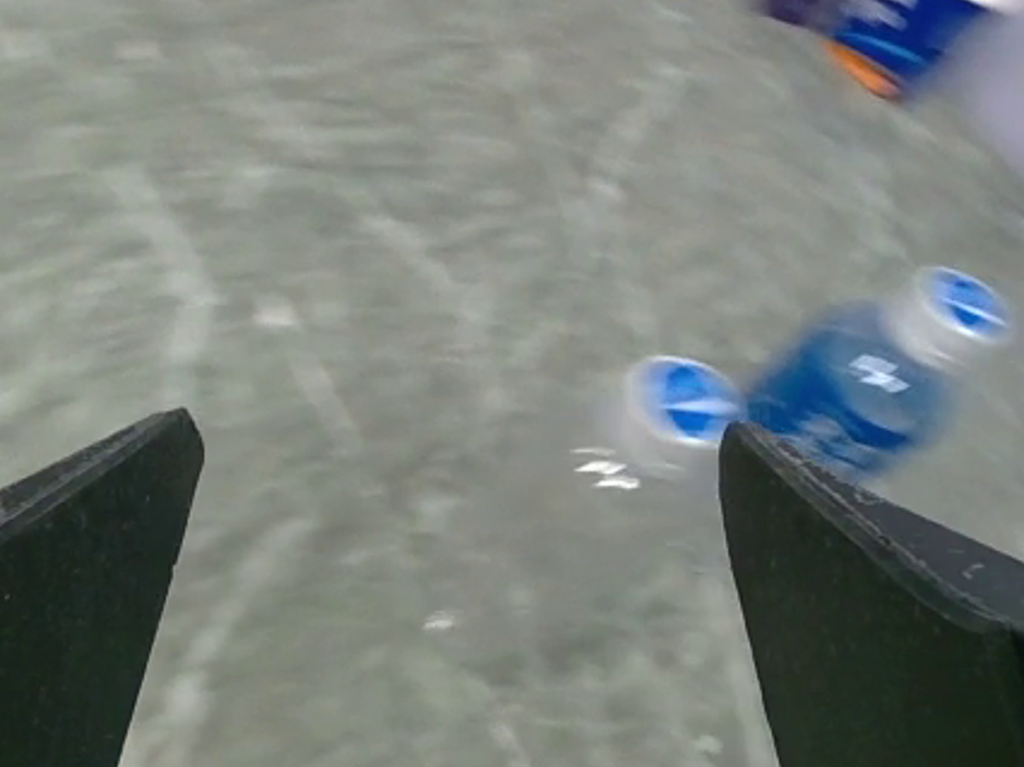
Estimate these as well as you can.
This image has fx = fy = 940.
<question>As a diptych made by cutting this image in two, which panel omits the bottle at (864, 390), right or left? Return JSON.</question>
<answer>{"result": "left"}</answer>
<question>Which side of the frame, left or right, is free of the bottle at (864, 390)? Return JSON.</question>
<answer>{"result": "left"}</answer>
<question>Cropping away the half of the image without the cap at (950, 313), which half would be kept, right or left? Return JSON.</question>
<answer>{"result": "right"}</answer>
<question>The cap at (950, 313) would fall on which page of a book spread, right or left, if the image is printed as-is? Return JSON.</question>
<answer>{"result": "right"}</answer>
